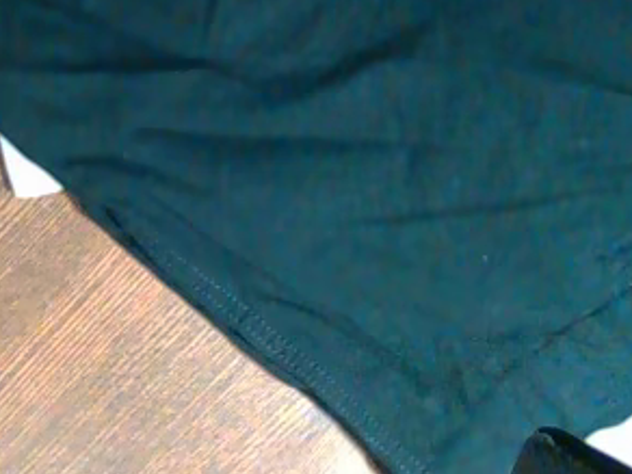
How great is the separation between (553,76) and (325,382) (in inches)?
6.73

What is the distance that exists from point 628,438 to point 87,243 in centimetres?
28.3

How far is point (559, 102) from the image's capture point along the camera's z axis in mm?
335

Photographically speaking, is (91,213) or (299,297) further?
(299,297)

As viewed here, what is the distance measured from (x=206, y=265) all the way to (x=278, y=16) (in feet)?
0.36

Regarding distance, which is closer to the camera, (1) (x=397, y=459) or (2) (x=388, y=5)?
(2) (x=388, y=5)

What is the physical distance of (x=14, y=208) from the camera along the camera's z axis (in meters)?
0.29

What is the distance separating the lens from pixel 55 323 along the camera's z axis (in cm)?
30.2

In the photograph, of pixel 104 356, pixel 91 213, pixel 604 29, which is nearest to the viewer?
pixel 91 213

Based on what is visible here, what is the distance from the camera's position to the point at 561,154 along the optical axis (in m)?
0.34

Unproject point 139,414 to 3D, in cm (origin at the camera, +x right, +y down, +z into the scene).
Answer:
(-8.2, 8.3, 32.1)

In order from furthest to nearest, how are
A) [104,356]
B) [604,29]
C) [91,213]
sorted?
[604,29] → [104,356] → [91,213]

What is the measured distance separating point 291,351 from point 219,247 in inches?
2.36

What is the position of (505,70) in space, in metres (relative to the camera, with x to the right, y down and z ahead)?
(0.081, -0.074, 0.326)

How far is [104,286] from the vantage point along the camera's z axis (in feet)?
1.00

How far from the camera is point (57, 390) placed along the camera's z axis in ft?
1.01

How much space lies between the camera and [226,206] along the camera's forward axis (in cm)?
30.3

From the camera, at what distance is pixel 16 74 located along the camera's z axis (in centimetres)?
26.8

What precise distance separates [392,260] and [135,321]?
0.393ft

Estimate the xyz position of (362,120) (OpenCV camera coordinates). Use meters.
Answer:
(0.019, -0.051, 0.314)

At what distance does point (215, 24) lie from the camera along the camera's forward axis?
0.29 meters

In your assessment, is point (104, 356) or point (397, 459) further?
point (397, 459)

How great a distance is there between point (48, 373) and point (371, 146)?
0.580ft
